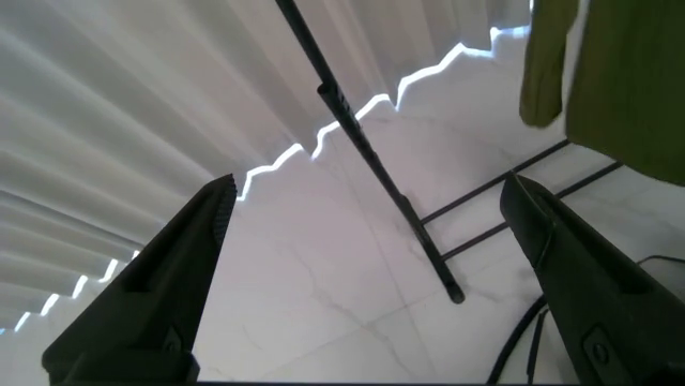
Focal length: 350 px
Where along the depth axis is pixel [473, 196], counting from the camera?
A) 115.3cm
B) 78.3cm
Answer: A
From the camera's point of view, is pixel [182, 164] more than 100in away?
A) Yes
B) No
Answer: B
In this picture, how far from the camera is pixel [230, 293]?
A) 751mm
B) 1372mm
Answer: B
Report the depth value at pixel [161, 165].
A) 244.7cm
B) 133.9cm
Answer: B
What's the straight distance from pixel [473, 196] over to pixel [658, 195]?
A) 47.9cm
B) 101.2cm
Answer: A
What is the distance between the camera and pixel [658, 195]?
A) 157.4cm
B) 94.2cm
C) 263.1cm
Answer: B
